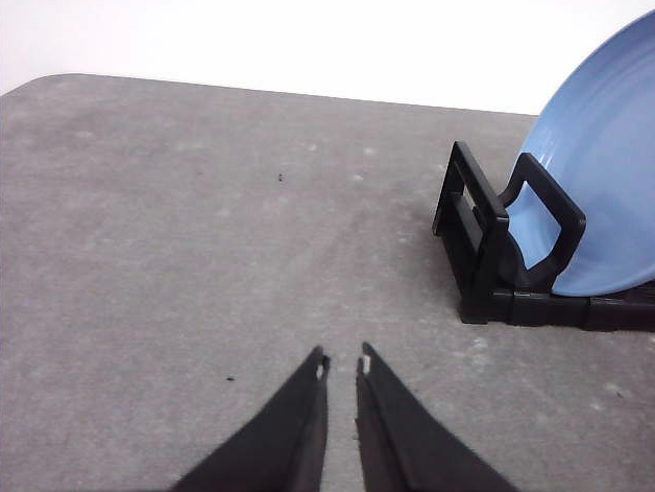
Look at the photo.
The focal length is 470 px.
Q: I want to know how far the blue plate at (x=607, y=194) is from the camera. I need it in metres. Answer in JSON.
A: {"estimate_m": 0.33}
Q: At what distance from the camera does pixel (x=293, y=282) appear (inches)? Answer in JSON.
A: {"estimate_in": 13}
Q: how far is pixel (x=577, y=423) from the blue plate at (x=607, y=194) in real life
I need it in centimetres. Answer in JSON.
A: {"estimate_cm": 17}
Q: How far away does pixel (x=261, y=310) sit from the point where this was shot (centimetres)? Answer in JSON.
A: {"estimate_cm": 30}
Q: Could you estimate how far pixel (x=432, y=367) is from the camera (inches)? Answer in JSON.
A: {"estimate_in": 11}
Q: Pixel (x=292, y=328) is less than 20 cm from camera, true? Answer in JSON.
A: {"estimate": false}
